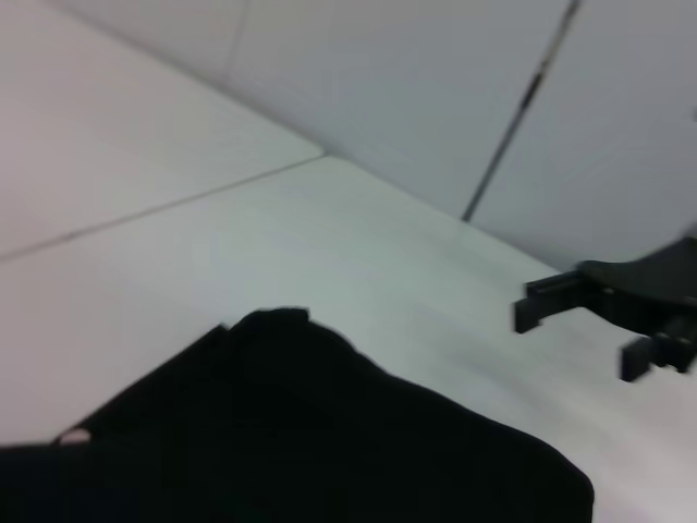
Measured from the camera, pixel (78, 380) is 0.360 m away.
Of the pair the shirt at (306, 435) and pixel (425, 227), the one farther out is pixel (425, 227).
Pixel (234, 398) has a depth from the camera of 0.387 m.
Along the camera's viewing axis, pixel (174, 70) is 0.927 m out.
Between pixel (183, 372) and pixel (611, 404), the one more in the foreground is pixel (183, 372).
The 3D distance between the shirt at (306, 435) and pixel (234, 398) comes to 0.047 m.
